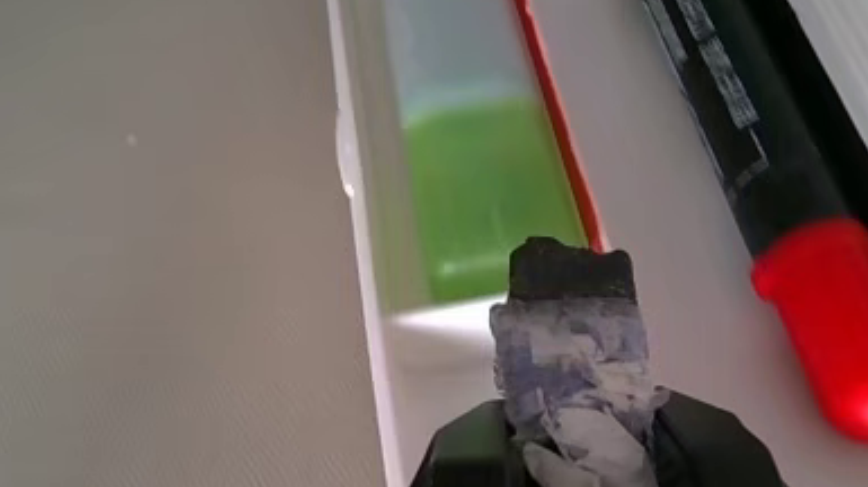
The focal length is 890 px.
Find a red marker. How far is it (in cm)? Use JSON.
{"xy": [819, 271], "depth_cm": 14.6}
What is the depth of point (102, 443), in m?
0.161
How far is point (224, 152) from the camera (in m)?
0.195
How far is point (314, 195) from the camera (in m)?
0.187
